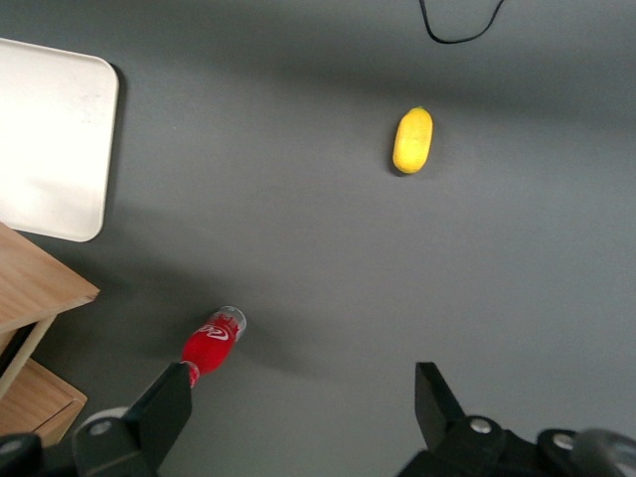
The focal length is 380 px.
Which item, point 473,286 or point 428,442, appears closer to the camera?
point 428,442

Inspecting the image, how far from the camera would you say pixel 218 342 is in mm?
480

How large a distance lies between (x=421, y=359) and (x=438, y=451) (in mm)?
547

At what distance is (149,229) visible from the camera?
57.9cm

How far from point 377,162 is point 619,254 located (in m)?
0.393

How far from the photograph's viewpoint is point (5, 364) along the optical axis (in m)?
0.356

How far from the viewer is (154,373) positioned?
0.609 meters

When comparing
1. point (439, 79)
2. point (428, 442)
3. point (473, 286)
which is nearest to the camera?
point (428, 442)

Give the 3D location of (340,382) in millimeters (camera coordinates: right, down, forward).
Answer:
(28, 226, 604)

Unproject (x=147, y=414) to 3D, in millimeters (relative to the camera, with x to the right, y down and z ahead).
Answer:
(-50, 50, 108)

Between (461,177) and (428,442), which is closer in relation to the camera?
(428,442)

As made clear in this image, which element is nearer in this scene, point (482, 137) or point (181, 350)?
point (482, 137)

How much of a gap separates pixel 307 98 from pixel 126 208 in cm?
31.6

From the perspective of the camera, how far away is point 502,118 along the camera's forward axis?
0.550 m

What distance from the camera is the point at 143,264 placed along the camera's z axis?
58.6 cm

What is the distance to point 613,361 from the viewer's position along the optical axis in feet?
1.945

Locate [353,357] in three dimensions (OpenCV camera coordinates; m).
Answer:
(0.048, 0.185, 0.598)

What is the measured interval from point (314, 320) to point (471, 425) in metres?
0.505

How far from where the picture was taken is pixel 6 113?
0.559 metres

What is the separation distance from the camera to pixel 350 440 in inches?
24.26

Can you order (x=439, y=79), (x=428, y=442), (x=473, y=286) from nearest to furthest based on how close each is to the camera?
1. (x=428, y=442)
2. (x=439, y=79)
3. (x=473, y=286)

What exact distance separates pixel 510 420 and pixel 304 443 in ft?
1.091

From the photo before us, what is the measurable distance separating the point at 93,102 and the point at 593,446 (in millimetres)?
662
